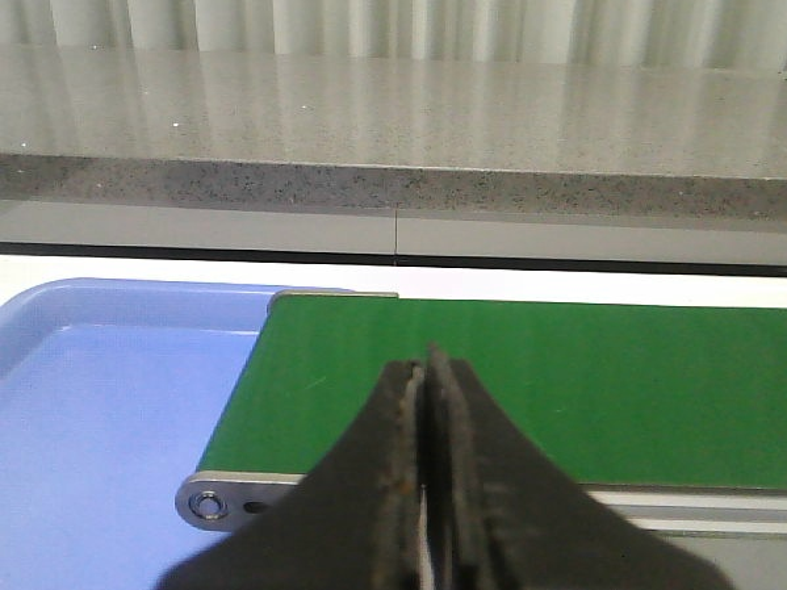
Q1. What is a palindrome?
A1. A palindrome is a word or phrase that reads the same forwards and backwards.

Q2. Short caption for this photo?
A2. Gripper above a green panel and blue tray

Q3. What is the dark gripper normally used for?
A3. grasping and moving objects

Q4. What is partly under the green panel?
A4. The blue tray is partly under the green panel.

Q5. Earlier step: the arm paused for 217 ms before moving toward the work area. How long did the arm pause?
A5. The arm paused for 217 ms.

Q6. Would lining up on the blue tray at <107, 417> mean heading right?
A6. No

